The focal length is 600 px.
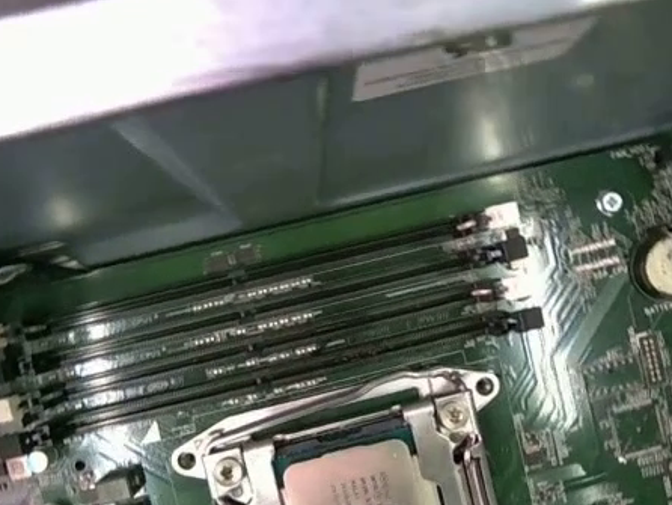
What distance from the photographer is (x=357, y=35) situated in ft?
0.12

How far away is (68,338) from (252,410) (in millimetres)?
59

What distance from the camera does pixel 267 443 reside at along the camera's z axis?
17.6 cm

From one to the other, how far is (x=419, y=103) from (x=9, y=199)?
7.2 cm

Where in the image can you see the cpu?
(356,498)

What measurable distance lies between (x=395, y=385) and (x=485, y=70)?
116 mm

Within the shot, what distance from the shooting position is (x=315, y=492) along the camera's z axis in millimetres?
174

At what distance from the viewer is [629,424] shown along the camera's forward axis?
187 mm

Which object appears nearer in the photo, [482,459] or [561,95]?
[561,95]

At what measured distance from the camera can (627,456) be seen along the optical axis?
18.6 centimetres

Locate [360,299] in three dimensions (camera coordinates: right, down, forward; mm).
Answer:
(8, 15, 183)

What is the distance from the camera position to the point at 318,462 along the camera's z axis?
17.4 cm

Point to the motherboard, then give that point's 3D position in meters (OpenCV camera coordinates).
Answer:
(642, 382), at (0.099, 0.042, 0.188)

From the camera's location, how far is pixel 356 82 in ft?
0.26

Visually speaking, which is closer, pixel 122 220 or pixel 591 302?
pixel 122 220

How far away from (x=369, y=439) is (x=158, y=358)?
0.225 feet

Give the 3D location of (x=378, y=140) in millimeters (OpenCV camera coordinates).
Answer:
(8, -21, 114)

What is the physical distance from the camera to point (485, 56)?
0.260 feet

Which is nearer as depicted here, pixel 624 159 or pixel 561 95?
pixel 561 95
